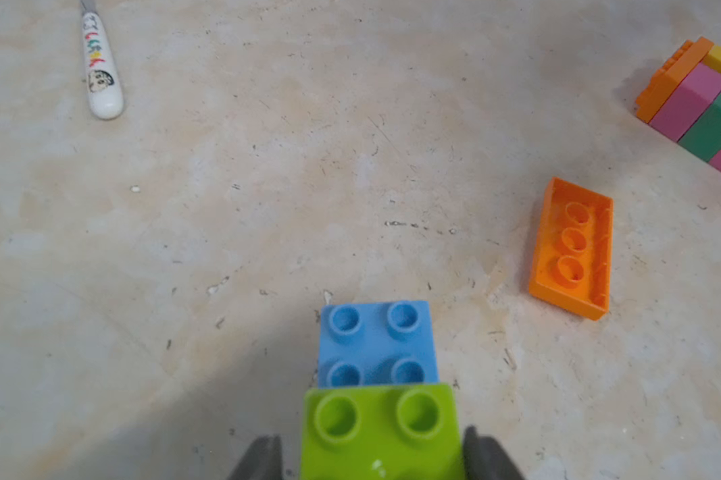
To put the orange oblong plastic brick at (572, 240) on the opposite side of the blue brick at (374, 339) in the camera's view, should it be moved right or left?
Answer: Left
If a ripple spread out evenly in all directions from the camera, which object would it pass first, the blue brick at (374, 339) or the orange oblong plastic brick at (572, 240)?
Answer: The blue brick
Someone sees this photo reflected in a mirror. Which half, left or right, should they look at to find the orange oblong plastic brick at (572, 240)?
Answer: Left
